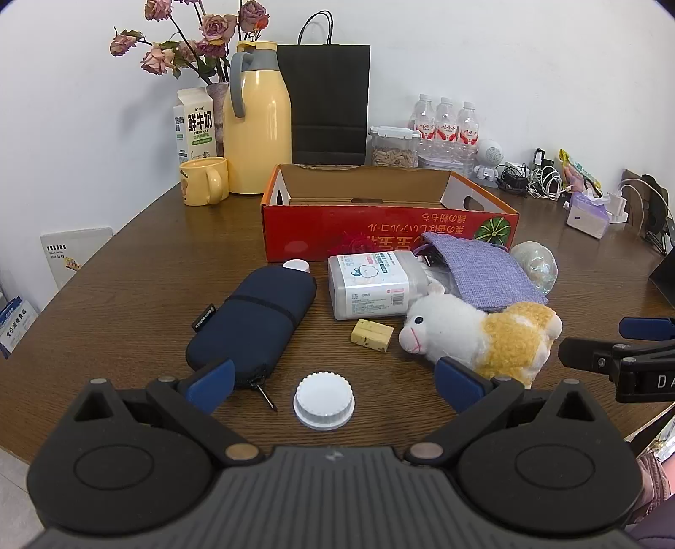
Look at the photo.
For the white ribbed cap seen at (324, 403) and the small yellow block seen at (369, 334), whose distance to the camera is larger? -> small yellow block
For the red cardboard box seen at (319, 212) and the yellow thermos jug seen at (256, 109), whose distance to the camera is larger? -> yellow thermos jug
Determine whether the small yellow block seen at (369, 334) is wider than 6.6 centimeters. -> no
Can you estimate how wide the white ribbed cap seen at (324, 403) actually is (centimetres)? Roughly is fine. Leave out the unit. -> 4
